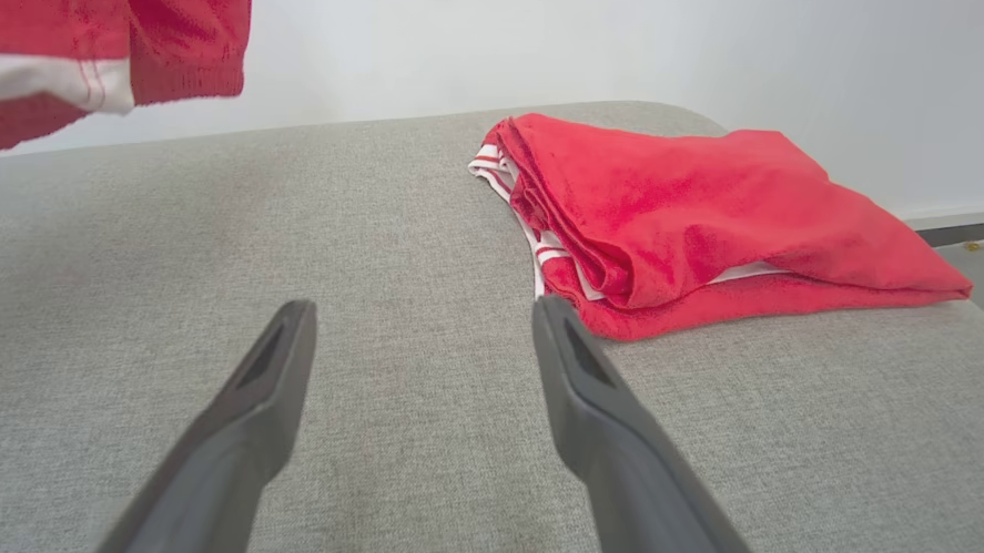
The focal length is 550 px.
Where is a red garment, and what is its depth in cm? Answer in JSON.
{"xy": [706, 232], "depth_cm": 23.7}
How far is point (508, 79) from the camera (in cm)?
61.3
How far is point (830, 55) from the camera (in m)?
0.639
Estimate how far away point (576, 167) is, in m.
0.281
